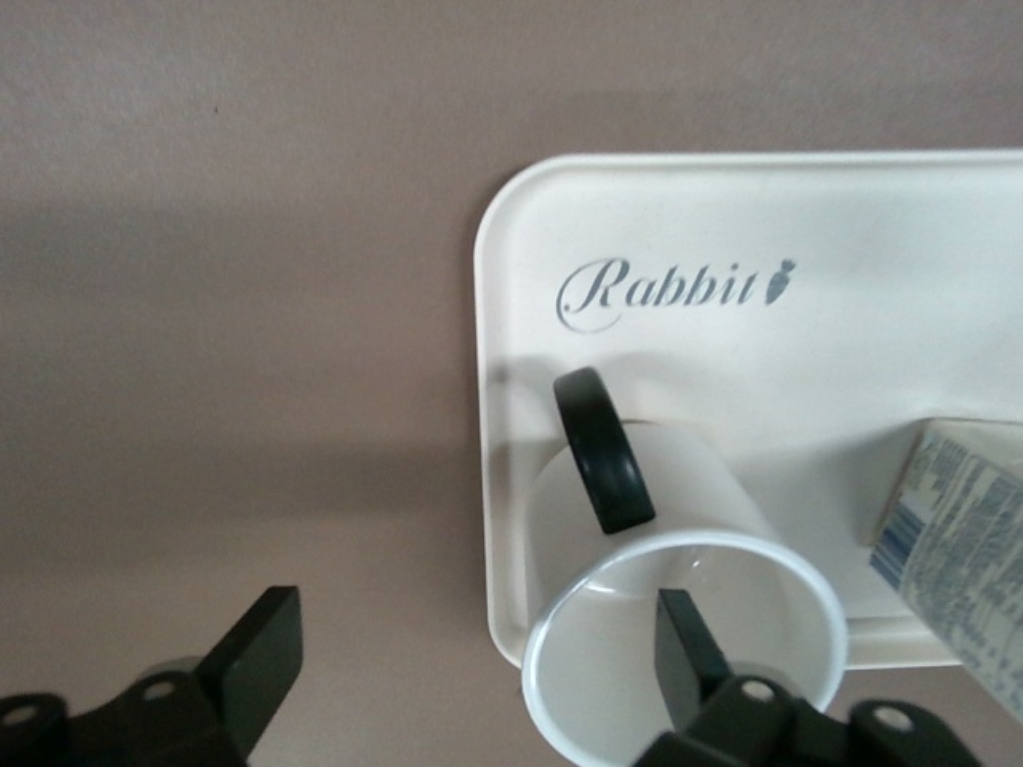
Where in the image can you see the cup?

x=640, y=529

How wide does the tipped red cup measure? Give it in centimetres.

I don't see any tipped red cup in this image.

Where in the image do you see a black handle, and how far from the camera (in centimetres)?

x=603, y=451, 17.1cm

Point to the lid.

I can't spot any lid.

